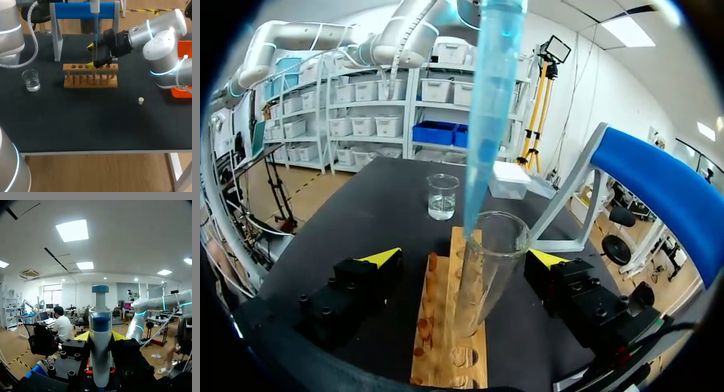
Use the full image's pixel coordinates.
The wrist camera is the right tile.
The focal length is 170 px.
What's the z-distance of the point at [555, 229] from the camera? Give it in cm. approximately 38.9 centimeters
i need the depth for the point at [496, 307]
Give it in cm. approximately 20.7 centimeters
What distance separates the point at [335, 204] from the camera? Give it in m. approximately 0.340 meters
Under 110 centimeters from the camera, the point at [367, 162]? nope
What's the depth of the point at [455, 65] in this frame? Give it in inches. approximately 51.8 inches
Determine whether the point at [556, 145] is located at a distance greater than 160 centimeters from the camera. yep
